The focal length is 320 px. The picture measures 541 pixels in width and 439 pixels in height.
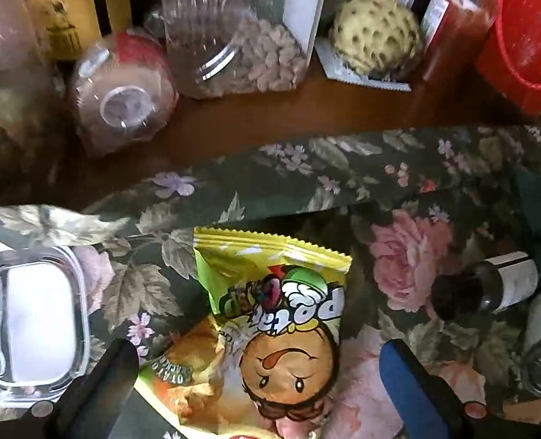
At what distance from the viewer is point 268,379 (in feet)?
0.326

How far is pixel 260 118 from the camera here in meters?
0.180

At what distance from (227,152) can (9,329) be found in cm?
13.8

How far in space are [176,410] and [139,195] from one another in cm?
7.7

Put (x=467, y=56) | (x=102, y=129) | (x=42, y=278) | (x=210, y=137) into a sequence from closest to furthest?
1. (x=42, y=278)
2. (x=102, y=129)
3. (x=210, y=137)
4. (x=467, y=56)

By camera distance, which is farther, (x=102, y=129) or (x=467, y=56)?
(x=467, y=56)

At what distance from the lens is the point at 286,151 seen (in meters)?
0.154

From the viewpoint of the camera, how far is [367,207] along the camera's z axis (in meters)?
0.160

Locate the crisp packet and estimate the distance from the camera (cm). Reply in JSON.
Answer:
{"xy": [272, 348], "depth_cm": 10.5}

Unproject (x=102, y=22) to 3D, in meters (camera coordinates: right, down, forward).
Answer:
(-0.107, -0.134, 0.162)

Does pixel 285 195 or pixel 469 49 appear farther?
pixel 469 49

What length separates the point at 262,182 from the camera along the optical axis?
0.435ft

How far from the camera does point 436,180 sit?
0.167 meters

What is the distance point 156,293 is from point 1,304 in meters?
0.076

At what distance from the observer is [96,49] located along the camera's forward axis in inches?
5.35

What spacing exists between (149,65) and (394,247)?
0.150 m

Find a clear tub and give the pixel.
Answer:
[21,321]

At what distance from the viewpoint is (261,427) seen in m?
0.091

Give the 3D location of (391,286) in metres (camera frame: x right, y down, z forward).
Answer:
(0.056, 0.030, 0.139)
